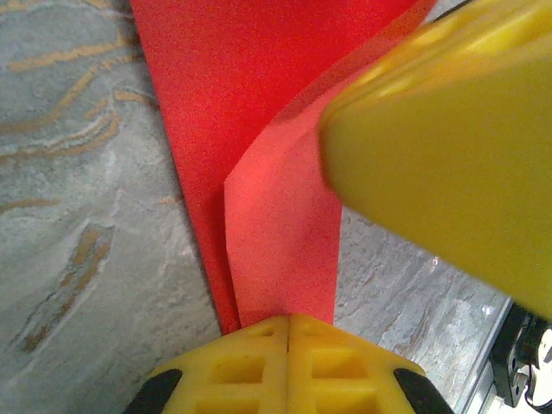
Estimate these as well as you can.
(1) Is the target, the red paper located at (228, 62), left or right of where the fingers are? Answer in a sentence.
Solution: Aligning the TCP with the red paper located at (228, 62) requires a shift to the left.
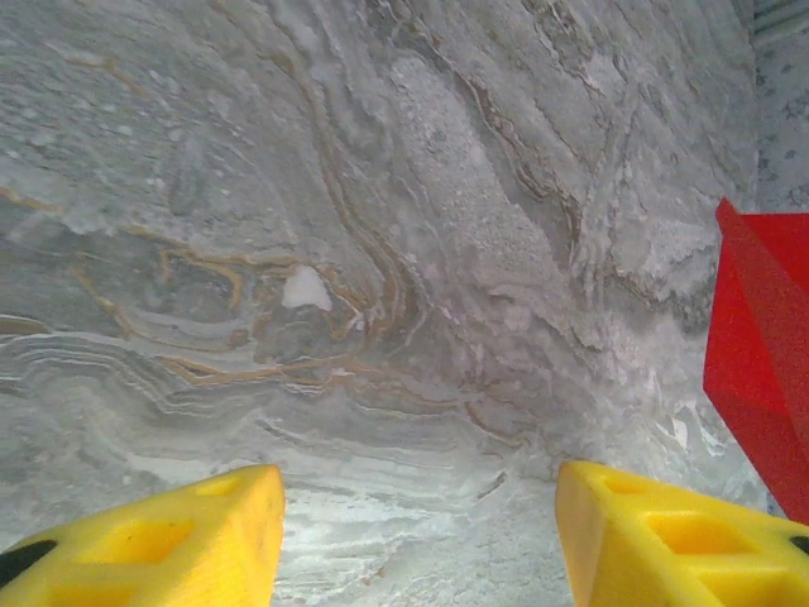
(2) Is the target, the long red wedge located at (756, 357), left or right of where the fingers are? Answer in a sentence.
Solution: Aligning the TCP with the long red wedge located at (756, 357) requires a shift to the right.
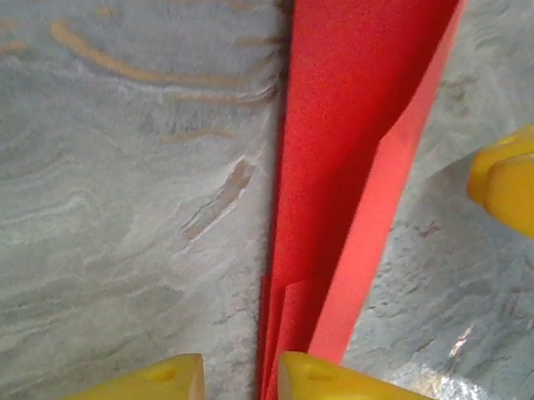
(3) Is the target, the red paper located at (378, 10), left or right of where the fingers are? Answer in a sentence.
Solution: Aligning the TCP with the red paper located at (378, 10) requires a shift to the right.
